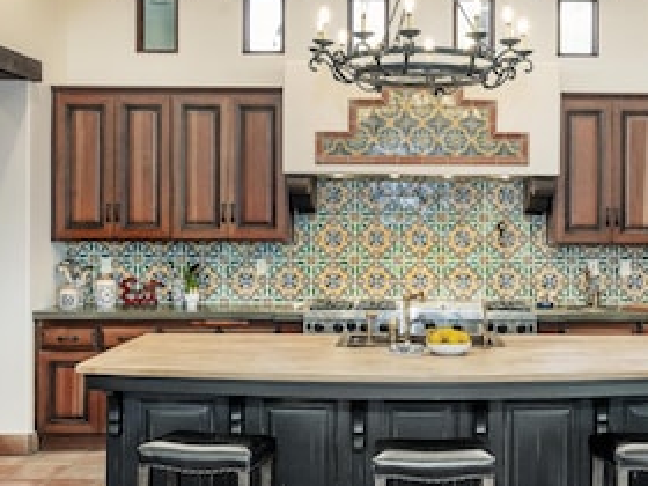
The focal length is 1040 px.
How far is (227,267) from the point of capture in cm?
757

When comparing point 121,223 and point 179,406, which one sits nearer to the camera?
point 179,406

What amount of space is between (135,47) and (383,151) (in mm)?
2012

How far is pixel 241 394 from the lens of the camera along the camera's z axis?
443 cm

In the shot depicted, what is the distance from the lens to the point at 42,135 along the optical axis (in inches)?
283

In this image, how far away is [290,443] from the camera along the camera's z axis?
4.62 meters

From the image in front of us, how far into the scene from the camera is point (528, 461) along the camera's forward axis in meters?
4.53

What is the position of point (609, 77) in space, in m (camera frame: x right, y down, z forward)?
(2.05, -1.19, 7.33)

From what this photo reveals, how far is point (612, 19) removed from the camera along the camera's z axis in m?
7.34

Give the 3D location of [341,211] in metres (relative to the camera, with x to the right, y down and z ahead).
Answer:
(0.13, -0.23, 7.52)

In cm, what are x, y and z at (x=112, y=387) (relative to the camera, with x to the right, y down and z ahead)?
(-89, 61, 452)

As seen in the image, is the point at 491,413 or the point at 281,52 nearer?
the point at 491,413

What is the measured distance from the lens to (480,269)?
746cm

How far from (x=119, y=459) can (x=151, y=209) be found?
2779 millimetres

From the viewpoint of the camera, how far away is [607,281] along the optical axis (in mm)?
7385

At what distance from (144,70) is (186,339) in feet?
9.47

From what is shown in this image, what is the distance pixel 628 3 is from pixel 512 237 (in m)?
1.88

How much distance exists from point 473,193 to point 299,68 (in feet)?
5.17

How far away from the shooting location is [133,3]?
298 inches

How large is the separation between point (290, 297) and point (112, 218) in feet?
4.42
